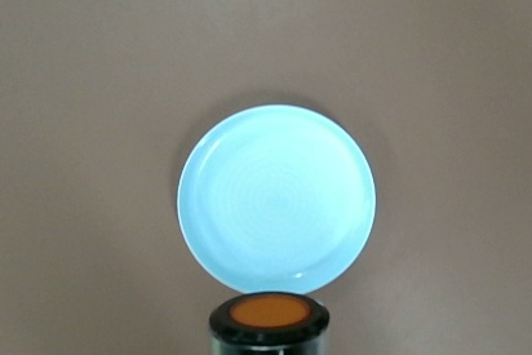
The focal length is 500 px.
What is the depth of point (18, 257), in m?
0.48
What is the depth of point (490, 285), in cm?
53.5
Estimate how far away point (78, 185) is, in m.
0.47
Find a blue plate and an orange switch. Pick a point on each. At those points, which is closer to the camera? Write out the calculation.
Blue plate: at (276, 196), depth ≈ 48.0 cm
Orange switch: at (269, 341), depth ≈ 14.3 cm
Compare the depths: 14.3 < 48.0
Closer to the camera: orange switch
